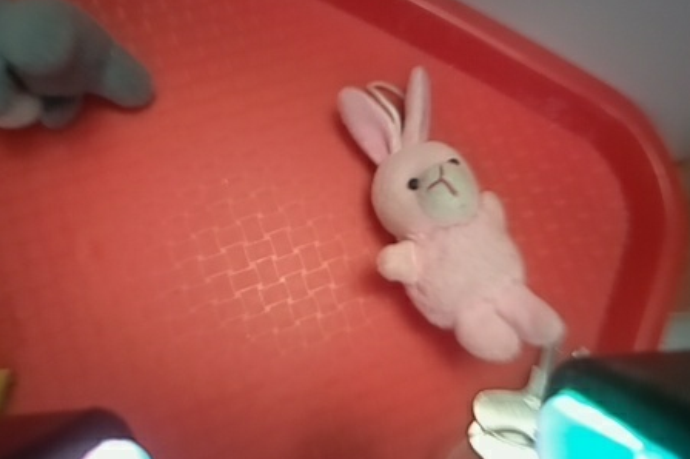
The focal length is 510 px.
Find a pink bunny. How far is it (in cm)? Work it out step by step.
Location: (455, 259)
Edges: (365, 91), (503, 361)
Size in the image = √((503 - 365)² + (361 - 91)²) = 303 px
Real size ≈ 10.5 cm
Distance from the camera = focal length · real size / size in the image = 510 · 10.5 / 303 = 17.7 cm
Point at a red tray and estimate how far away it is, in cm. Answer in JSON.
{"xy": [164, 264], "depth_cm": 17.7}
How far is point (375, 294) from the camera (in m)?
0.19
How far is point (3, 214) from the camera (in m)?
0.17
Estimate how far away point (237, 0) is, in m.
0.20
